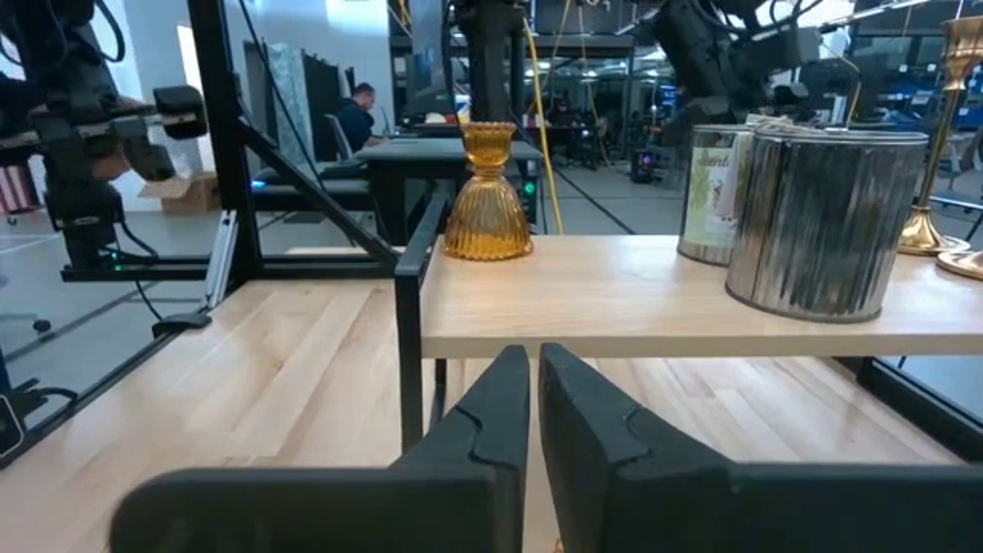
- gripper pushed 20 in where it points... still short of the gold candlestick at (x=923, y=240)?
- no
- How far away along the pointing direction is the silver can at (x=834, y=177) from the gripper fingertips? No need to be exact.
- 14 cm
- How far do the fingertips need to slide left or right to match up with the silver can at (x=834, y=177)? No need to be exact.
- right by 15 cm
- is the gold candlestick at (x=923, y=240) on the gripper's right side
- yes
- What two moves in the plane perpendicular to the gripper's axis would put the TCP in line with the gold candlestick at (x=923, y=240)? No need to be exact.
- right by 32 cm / down by 5 cm
